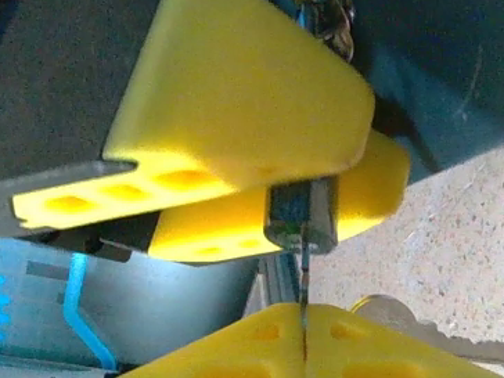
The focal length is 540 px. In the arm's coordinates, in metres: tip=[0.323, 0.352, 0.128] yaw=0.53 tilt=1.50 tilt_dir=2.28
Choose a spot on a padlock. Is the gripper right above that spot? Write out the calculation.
Padlock: pixel (299, 213)
Where the gripper would land: right of the picture
Error right in the picture ≈ 0.012 m (as if seen from straight overhead; perspective puts the point's pixel left of the landing spot)
Error up in the picture ≈ 0.016 m
Picture right, in the arm's axes = (cos(yaw), sin(yaw)) = (cos(0.53), sin(0.53)) = (0.863, 0.506)
Picture up, in the arm's axes = (-sin(yaw), cos(yaw)) = (-0.506, 0.863)
Move = error right · picture right + error up · picture up = 0.012 · (0.863, 0.506) + 0.016 · (-0.506, 0.863) = (0.002, 0.020) m
New position = tip + move = (0.323, 0.352) + (0.002, 0.020) = (0.325, 0.372) m
Length of the move = √(0.002² + 0.020²) = 0.02010 m
Lined up (within 0.02 m)? 0.02010 ≥ 0.02, so no
